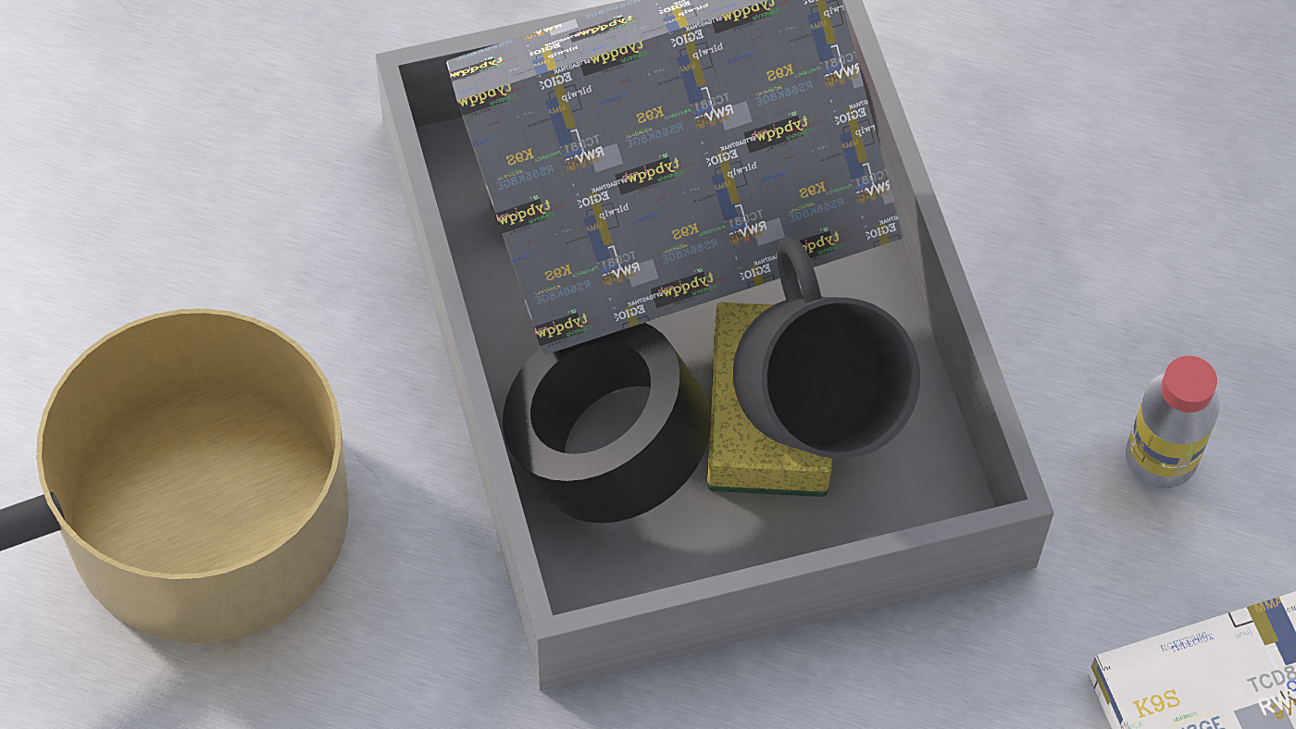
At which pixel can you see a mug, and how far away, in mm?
(825, 367), 1719 mm

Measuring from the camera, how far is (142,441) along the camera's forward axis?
1.758 meters

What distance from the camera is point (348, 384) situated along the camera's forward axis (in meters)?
1.783

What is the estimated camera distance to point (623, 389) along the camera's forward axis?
70.14 inches

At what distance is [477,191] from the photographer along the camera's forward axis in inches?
72.67

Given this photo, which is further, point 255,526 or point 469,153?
point 469,153

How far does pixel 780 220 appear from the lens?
169.8cm

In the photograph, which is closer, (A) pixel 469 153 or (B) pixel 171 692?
(B) pixel 171 692

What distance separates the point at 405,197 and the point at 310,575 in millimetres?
265

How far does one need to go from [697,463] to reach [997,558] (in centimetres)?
18.1

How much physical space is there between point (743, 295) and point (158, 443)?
0.364m

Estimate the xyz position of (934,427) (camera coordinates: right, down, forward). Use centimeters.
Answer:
(17.1, 3.8, 177.3)

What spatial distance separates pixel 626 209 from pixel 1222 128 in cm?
43.3

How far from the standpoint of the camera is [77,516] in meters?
1.734

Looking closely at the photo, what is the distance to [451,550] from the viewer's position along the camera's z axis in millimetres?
1732

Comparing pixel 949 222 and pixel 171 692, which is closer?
pixel 171 692

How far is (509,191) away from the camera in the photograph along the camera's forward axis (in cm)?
166.1

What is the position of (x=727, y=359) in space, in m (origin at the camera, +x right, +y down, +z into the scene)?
(0.047, -0.003, 1.751)
